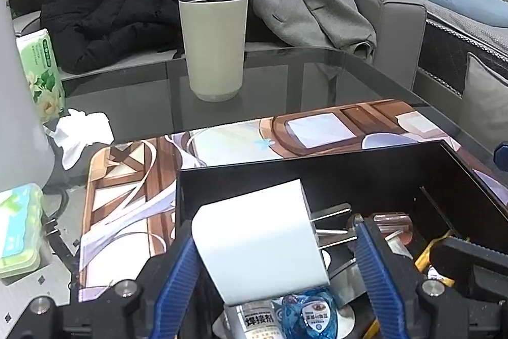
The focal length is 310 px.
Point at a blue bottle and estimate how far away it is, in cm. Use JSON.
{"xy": [309, 315], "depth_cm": 14.3}
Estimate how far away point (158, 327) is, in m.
0.06
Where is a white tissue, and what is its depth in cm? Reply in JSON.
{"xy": [80, 129], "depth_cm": 29.3}
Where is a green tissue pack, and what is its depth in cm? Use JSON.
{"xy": [35, 50], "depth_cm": 27.9}
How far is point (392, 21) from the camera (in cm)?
82.9
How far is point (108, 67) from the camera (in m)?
0.68
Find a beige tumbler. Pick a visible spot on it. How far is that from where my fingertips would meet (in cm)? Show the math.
Where the fingertips would meet: at (281, 226), depth: about 13.1 cm
Beige tumbler: at (213, 18), depth: about 32.3 cm
Forward = object depth - fingertip depth = 32.3 - 13.1 = 19.2 cm
Right of the fingertips: about -7.6 cm
Down from the fingertips: about -17.5 cm
Total distance = sqrt(forward^2 + right^2 + down^2) = sqrt(19.2^2 + (-7.6)^2 + (-17.5)^2) = 27.1 cm
